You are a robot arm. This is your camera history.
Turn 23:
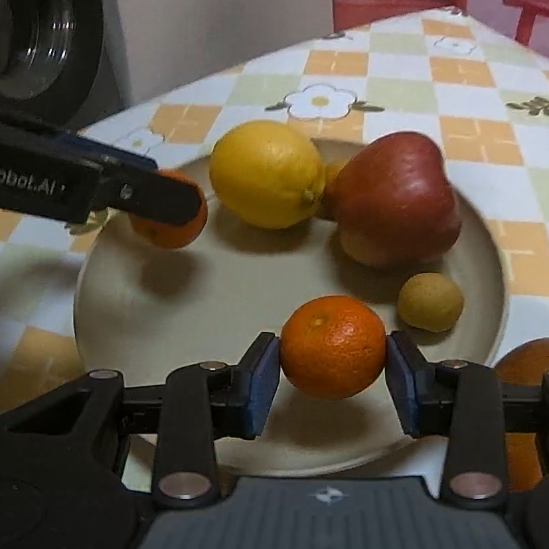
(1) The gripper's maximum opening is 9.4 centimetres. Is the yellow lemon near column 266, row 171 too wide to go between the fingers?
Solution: No.
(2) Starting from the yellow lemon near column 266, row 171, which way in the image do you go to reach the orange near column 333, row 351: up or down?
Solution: Down.
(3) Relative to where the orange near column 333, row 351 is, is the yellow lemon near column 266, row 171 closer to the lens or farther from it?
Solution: Farther.
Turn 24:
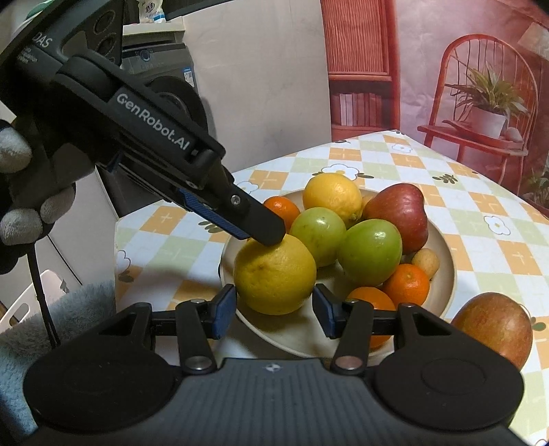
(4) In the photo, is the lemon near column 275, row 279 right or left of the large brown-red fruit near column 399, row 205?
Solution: Left.
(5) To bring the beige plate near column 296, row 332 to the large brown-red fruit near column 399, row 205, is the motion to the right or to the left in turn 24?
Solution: Right.
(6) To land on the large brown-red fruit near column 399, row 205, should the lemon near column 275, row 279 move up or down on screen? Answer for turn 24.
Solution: Up.
